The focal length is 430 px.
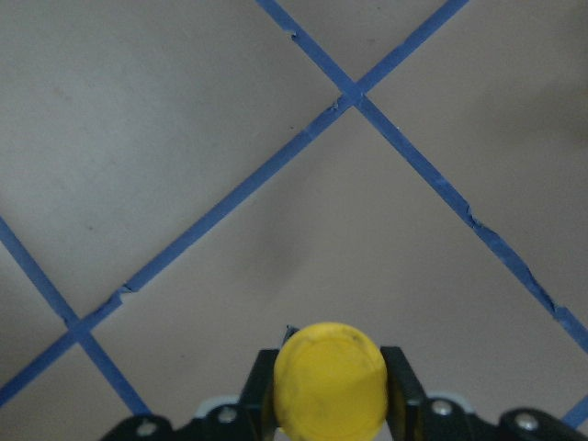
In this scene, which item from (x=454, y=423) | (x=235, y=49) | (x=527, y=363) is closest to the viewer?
(x=454, y=423)

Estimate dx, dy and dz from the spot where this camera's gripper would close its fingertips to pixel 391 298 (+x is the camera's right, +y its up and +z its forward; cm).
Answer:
(4.9, 0.9, 10.9)

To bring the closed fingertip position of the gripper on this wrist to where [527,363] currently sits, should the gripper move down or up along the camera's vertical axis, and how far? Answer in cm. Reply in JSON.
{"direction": "down", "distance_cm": 2.9}

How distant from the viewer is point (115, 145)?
0.29 m

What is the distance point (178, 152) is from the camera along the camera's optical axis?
0.950 ft

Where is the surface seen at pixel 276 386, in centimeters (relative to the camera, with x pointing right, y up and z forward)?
(-0.6, -5.2, 13.5)

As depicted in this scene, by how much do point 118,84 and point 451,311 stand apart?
0.883ft

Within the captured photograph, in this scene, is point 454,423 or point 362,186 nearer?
point 454,423

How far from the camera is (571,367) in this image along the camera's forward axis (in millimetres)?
257

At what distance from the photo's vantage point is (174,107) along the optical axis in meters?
0.29

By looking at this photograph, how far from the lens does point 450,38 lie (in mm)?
282

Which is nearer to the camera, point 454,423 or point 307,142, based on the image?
point 454,423

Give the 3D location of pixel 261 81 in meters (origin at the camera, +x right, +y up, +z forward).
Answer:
(-0.023, 0.094, 0.290)

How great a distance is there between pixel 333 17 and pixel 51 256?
0.25 metres

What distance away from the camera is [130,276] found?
284mm

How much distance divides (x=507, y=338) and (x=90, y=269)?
272 millimetres

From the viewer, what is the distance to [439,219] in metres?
0.27

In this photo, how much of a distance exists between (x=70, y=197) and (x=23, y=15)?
0.14m

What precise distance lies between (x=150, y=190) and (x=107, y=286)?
0.07 m

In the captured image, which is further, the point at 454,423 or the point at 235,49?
the point at 235,49

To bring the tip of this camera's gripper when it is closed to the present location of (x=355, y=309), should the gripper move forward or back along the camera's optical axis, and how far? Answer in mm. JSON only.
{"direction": "forward", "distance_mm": 110}

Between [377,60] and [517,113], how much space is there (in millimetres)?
97

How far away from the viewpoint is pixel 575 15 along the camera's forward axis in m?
0.28

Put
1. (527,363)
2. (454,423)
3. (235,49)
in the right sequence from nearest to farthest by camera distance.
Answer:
(454,423), (527,363), (235,49)

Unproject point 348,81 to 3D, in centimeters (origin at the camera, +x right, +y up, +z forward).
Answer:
(3.5, 9.3, 28.5)

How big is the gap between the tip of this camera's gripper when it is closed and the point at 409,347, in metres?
0.12

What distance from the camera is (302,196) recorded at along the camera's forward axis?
0.920 ft
